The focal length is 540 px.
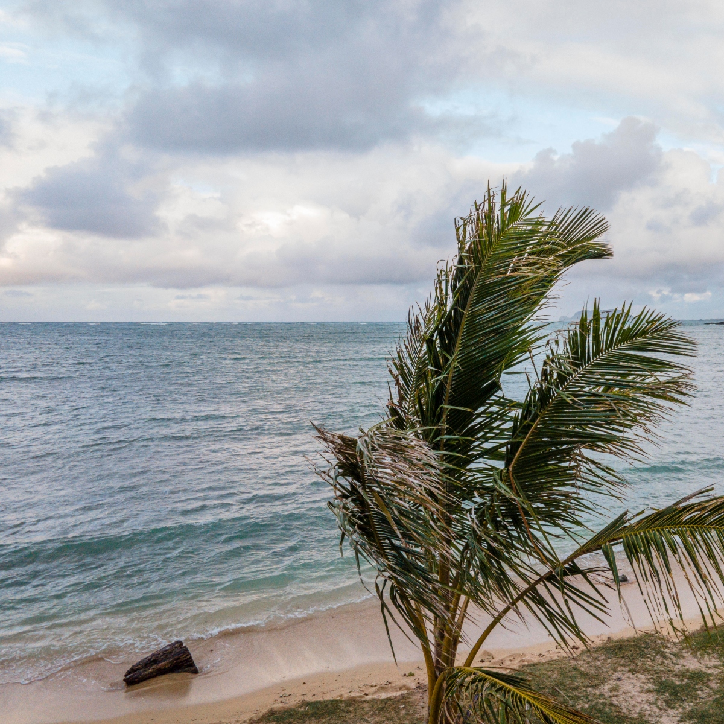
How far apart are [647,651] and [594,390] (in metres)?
5.31

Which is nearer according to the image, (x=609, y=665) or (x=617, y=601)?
(x=609, y=665)

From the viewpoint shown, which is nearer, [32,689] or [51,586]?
[32,689]

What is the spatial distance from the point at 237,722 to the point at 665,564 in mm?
5398

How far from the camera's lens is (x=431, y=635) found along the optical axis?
27.5 feet

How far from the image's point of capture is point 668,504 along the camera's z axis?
47.6 ft

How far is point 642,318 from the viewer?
133 inches

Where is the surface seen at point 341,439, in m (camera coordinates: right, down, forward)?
(-0.12, 0.44, 3.10)

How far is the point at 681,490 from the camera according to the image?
15469mm

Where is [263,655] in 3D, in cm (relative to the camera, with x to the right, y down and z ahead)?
(-146, 434, 805)

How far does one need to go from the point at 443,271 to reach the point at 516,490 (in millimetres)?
1713

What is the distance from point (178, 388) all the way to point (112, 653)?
30499mm

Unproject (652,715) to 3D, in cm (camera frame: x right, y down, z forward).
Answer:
(292, 356, 548)

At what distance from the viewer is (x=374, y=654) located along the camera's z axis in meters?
7.92

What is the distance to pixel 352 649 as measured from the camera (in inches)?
318

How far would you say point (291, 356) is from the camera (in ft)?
214

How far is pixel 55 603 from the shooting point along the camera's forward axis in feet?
32.9

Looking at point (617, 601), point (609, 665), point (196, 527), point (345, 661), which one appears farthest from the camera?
point (196, 527)

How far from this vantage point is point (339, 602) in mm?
9680

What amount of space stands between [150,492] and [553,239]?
1467 centimetres

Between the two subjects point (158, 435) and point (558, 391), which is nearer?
point (558, 391)

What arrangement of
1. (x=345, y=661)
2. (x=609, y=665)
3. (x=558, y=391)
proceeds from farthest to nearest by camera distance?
(x=345, y=661)
(x=609, y=665)
(x=558, y=391)

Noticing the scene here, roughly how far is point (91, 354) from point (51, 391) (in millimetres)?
31874
